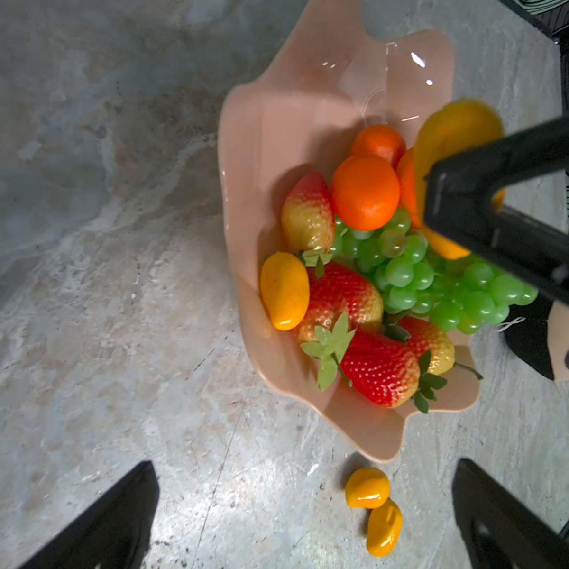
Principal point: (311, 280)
**Question:** Tell me the x, y, z offset in m from the gripper's fingertips to the plush doll, along camera axes x right, y up, z backward.
**Answer:** 0.267, 0.001, -0.242

